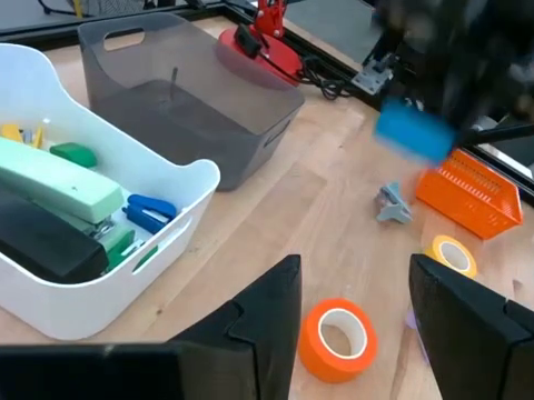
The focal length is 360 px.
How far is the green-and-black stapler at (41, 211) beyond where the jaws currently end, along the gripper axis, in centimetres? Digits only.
9.9
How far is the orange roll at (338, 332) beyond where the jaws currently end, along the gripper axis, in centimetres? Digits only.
15.5
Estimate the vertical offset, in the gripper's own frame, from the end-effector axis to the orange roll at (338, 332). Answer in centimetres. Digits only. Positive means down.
15.3
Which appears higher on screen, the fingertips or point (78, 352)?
the fingertips
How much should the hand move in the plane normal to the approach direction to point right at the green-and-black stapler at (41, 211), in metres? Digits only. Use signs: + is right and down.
[-0.175, 0.021]
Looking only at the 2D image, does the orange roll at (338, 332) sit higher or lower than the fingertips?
lower
